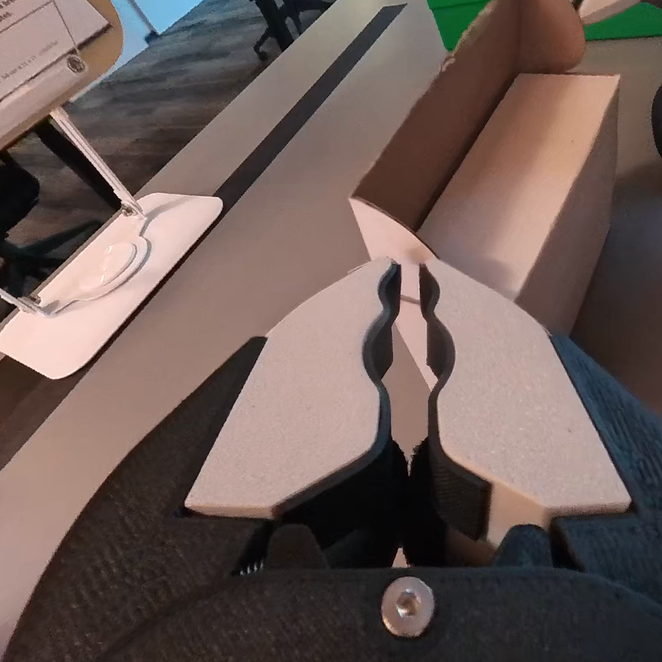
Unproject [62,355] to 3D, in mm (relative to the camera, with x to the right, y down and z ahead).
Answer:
(-228, 19, 451)

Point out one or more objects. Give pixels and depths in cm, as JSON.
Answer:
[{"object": "white mailer box", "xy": [514, 202], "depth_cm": 16.8}]

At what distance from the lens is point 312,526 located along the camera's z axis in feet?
0.229

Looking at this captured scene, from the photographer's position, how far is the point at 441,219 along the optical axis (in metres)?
0.178

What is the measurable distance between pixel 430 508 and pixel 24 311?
483mm

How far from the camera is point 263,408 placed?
83 millimetres

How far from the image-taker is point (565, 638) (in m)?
0.046

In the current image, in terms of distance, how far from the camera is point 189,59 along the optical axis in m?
3.701

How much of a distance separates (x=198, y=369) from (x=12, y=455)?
16.1 cm

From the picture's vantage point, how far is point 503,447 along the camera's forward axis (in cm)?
6.9

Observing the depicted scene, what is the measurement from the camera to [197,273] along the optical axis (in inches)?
17.43

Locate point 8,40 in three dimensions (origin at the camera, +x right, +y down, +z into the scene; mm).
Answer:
(-242, -227, 383)

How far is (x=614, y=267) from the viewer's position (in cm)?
24.4

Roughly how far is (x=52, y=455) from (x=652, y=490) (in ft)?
1.341
